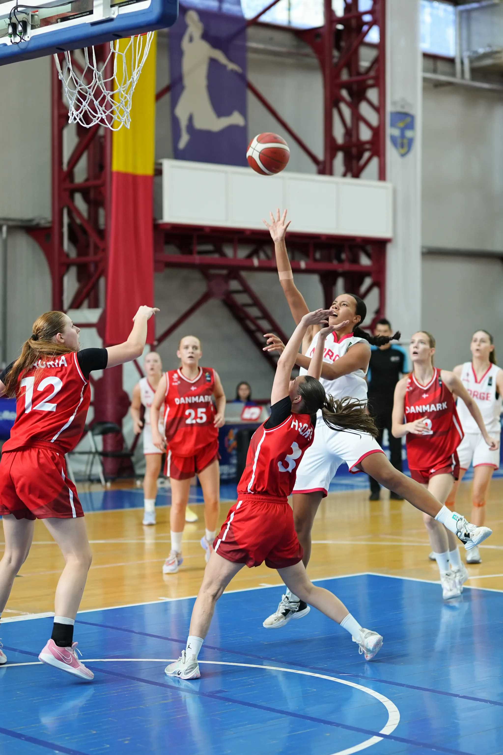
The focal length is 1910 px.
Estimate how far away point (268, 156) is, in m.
12.993
